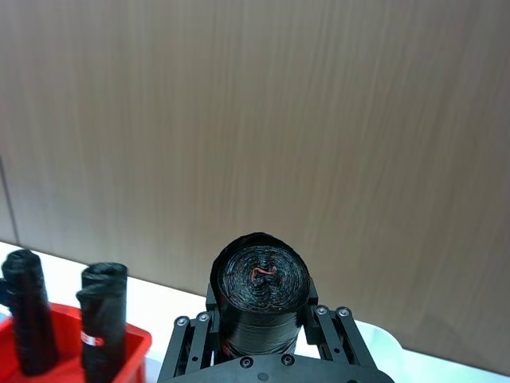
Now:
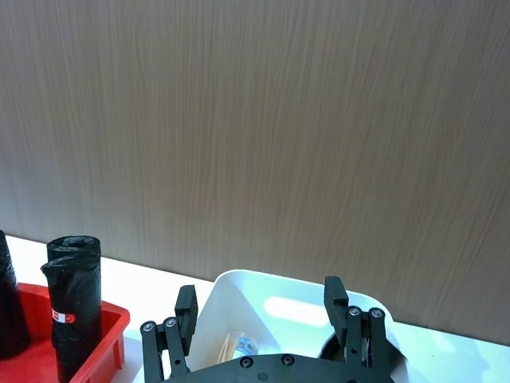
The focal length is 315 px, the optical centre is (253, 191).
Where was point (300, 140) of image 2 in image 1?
[318, 171]
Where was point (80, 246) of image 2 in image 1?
[109, 273]
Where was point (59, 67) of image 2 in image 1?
[92, 98]
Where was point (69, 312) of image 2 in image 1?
[98, 335]
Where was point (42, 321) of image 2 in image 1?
[70, 340]
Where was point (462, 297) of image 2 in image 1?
[479, 329]
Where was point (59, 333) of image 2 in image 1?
[88, 355]
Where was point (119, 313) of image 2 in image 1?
[142, 336]
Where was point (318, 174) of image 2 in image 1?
[335, 204]
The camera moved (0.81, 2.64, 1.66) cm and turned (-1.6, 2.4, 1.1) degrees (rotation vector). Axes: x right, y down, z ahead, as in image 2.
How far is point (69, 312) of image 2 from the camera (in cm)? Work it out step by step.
Same point in image 1: (98, 335)
Lens distortion: small
Without the rotation = (98, 335) rotated by (1.6, -2.4, -1.1) degrees = (86, 331)
Parallax in y = 331 − 312 = 19 px
Pixels from centre = 331 − 191 = 140 px
Depth = (focal length × move down − pixels from centre × move ahead) ÷ parallax = (315 × 2.64 − 140 × 1.66) ÷ 19 = (831.6 − 232.4) ÷ 19 = 599.2 ÷ 19 = 31.5 cm
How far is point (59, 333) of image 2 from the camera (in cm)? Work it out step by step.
Same point in image 1: (88, 355)
Lens distortion: small
Without the rotation = (88, 355) rotated by (1.6, -2.4, -1.1) degrees = (76, 351)
Parallax in y = 351 − 333 = 18 px
Pixels from centre = 351 − 191 = 160 px
Depth = (focal length × move down − pixels from centre × move ahead) ÷ parallax = (315 × 2.64 − 160 × 1.66) ÷ 18 = (831.6 − 265.6) ÷ 18 = 566 ÷ 18 = 31.4 cm
